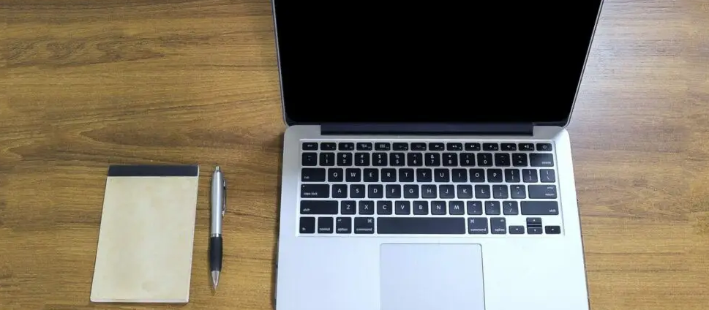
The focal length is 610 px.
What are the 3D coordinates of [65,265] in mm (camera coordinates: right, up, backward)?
(-300, -114, -637)

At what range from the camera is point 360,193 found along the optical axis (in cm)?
65

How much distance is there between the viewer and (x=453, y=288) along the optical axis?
2.01ft

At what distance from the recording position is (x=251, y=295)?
0.62m

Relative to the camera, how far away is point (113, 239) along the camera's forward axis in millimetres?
643

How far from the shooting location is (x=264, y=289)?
622 mm

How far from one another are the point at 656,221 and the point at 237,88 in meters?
0.50

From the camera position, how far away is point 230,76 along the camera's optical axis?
0.74m

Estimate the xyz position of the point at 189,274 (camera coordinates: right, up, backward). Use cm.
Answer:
(-17, -12, -63)

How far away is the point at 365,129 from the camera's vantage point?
26.6 inches

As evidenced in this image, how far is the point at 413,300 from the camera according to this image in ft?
2.00

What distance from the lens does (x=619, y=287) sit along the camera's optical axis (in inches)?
24.2

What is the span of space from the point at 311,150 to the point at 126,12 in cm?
32

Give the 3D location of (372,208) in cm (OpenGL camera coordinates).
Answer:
(2, -6, -64)

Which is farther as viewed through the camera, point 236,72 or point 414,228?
point 236,72

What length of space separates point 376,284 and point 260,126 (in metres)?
0.23

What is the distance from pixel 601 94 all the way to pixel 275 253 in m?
0.43

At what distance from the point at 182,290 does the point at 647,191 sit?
507 millimetres

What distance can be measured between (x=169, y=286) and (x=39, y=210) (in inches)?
6.9

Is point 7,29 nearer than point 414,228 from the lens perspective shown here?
No
